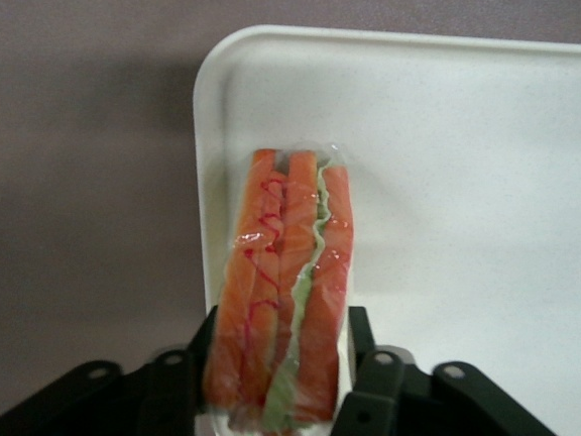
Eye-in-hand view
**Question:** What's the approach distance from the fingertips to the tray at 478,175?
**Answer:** Roughly 4.2 cm.

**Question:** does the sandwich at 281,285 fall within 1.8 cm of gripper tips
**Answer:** No.

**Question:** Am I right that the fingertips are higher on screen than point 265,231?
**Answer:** No.

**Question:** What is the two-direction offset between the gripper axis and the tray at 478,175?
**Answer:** Right 9.1 cm, up 5.8 cm.

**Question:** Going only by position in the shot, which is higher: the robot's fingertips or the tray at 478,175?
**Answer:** The tray at 478,175.

